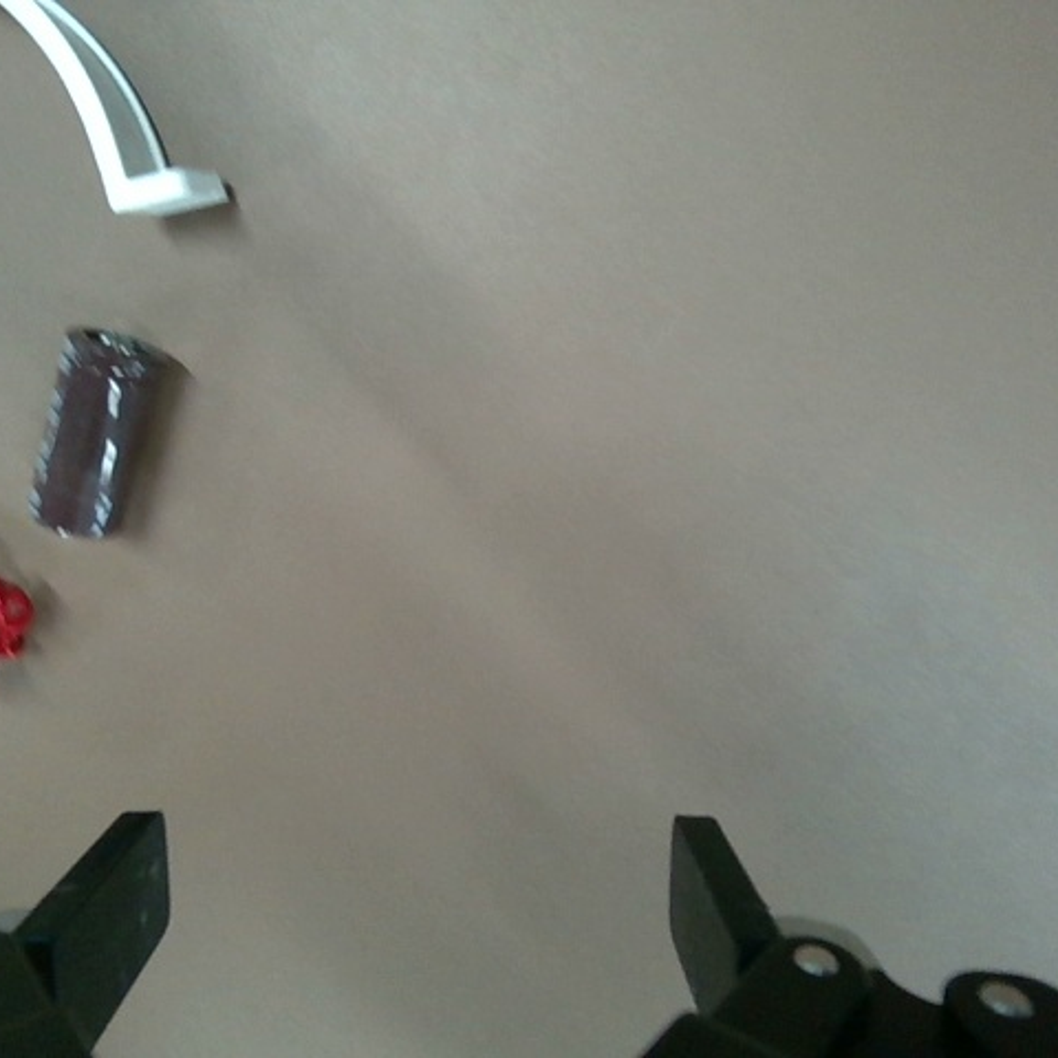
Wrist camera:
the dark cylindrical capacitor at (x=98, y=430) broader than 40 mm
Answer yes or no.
no
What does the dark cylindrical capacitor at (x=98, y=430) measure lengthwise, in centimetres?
6.6 cm
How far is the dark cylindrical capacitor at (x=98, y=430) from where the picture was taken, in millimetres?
262 mm
